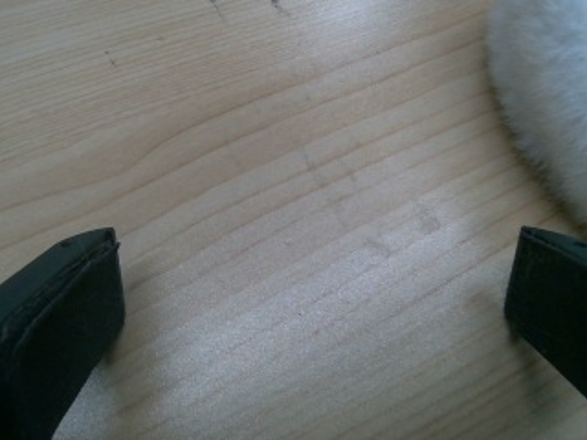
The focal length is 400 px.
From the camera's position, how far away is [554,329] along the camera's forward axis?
80 millimetres

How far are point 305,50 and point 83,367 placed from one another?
118mm

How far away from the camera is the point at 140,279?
0.102 metres

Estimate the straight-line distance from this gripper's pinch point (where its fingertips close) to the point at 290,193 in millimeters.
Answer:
16

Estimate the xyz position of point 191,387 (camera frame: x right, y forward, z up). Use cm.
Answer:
(-2.4, 9.3, -4.0)

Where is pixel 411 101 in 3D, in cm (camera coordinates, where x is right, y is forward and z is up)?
(3.8, 13.0, 3.8)

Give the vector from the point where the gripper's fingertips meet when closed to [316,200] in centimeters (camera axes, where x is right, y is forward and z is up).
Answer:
(0.4, -0.1, 1.3)

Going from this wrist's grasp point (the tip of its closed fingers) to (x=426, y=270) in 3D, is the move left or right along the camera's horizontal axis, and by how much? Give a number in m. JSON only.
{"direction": "right", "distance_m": 0.032}

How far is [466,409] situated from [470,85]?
9.9 cm

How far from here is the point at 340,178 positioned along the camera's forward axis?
116 mm

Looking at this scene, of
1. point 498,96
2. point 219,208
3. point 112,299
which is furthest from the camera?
point 498,96

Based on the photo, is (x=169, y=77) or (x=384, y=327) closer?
(x=384, y=327)

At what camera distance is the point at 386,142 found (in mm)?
123

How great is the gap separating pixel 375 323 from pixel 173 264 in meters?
0.054

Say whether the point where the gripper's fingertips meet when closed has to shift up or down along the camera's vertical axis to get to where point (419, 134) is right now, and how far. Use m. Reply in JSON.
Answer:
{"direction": "up", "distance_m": 0.034}

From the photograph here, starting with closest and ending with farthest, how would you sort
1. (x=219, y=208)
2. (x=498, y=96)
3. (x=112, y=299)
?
(x=112, y=299) < (x=219, y=208) < (x=498, y=96)

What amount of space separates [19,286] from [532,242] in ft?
0.313

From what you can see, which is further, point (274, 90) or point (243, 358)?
point (274, 90)

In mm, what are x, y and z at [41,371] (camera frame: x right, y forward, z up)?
(-40, 60, -24)

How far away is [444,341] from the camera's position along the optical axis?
0.322 feet

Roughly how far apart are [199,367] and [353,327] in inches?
1.54

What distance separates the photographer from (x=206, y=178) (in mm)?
115

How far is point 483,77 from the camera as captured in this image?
0.447ft

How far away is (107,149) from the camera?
0.118m

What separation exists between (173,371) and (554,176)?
0.118 meters

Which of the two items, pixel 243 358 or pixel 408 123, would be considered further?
pixel 408 123

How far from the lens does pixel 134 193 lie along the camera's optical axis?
11.2cm
